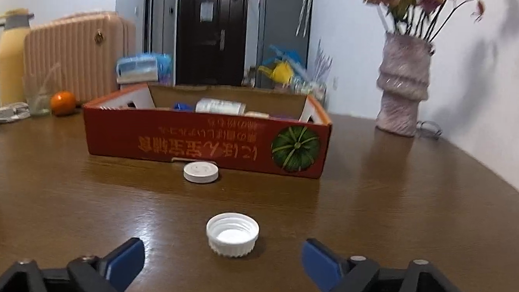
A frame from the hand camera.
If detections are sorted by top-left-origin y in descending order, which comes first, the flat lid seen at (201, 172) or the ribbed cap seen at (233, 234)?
The ribbed cap
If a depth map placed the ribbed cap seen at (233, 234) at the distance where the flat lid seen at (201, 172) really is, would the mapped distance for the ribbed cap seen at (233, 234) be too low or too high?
Too high
